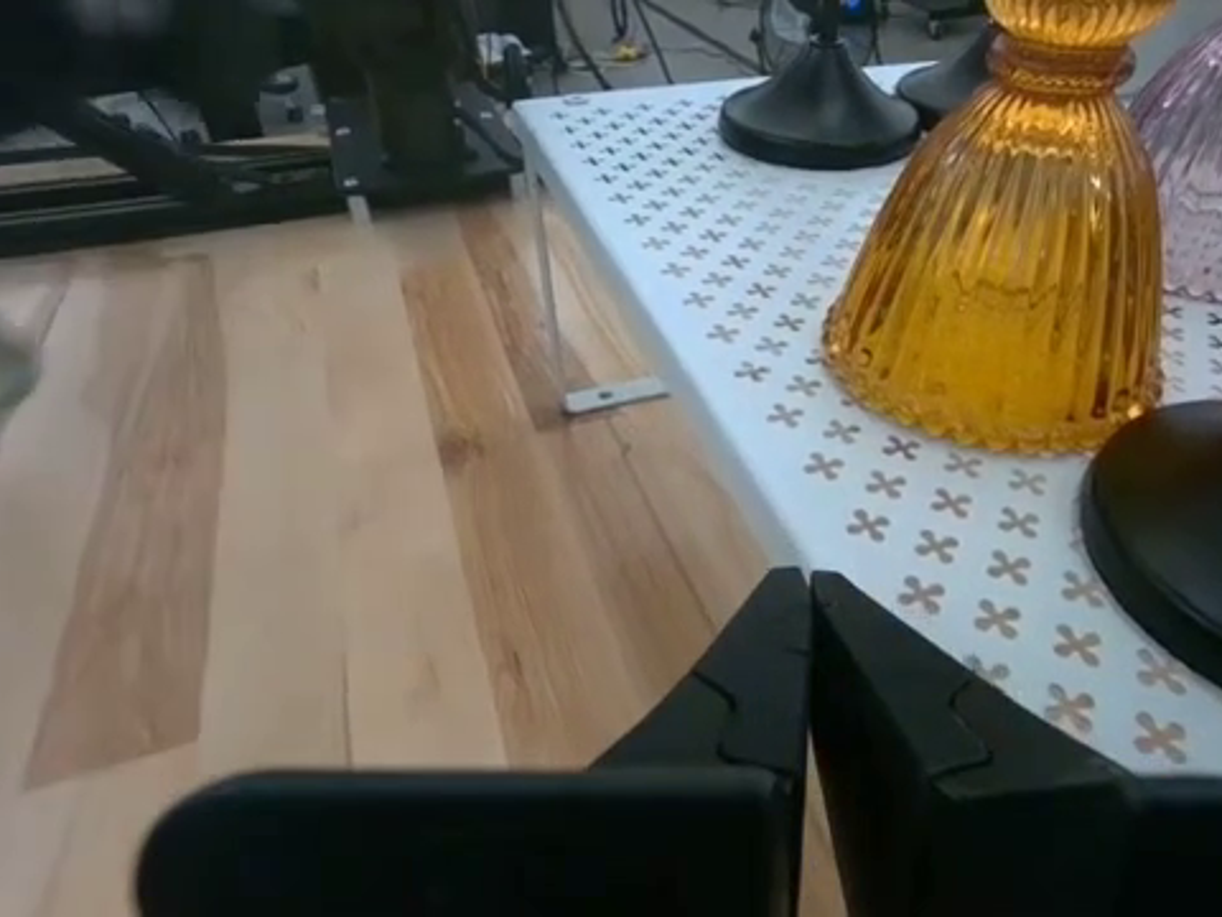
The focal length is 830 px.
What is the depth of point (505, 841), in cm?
3.6
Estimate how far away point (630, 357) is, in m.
0.423
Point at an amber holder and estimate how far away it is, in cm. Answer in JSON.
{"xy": [1022, 255], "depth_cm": 14.3}
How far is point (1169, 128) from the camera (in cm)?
19.4
